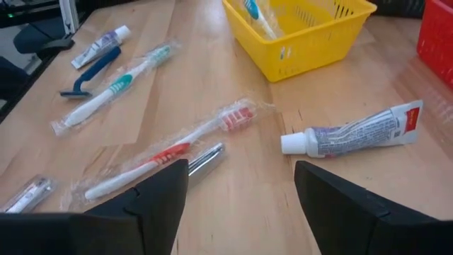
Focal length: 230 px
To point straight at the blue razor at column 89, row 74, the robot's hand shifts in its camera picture up.
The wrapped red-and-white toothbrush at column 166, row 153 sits five inches from the gripper's fingertips.
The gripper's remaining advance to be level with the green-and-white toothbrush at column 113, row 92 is seven inches.
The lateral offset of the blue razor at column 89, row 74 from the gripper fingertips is seven inches left.
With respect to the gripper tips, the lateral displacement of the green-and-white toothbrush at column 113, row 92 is six inches left.
